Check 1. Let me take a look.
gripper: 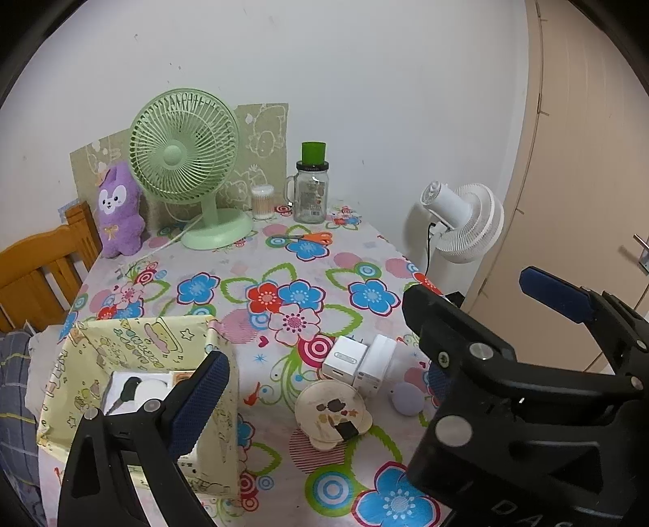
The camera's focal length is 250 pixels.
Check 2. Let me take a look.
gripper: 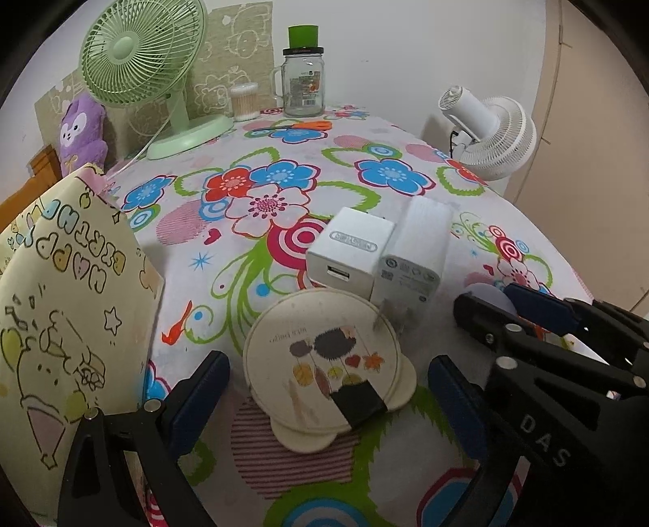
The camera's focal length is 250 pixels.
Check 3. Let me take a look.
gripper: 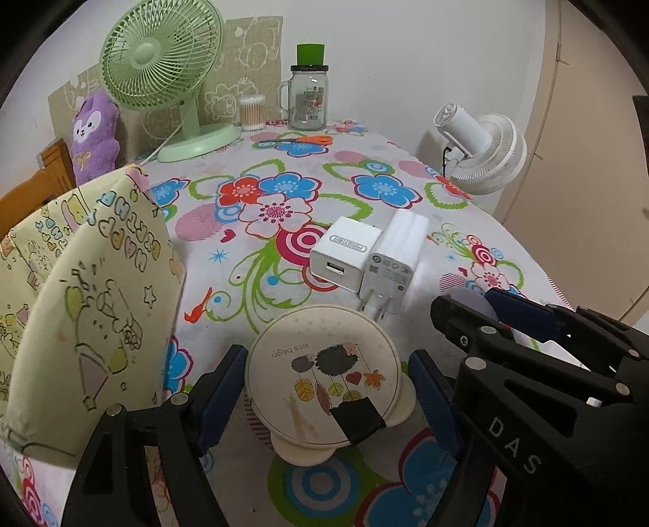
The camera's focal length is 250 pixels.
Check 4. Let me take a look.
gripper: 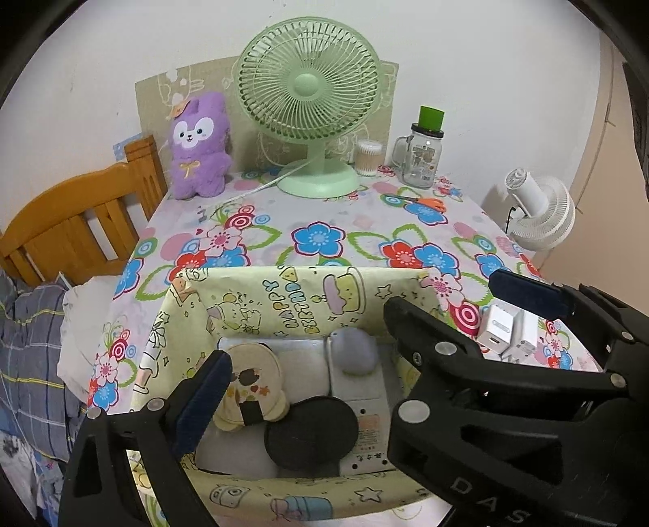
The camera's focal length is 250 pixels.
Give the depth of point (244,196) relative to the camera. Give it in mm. Looks like 443 millimetres.
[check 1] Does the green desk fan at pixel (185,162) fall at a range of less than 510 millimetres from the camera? Yes
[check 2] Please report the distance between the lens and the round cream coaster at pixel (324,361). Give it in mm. 108 millimetres, roughly.
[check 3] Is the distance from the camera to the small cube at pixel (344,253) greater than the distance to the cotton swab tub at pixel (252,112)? No
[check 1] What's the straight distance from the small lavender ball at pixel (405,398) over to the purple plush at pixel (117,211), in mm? It's about 638 millimetres.
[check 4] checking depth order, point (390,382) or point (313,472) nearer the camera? Should be point (313,472).
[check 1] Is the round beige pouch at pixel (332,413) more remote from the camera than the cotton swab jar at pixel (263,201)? No
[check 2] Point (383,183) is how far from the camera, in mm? 220 millimetres, roughly.
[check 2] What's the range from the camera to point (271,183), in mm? Estimated at 219 millimetres.
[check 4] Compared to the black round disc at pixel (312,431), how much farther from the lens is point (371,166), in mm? Roughly 355 millimetres.
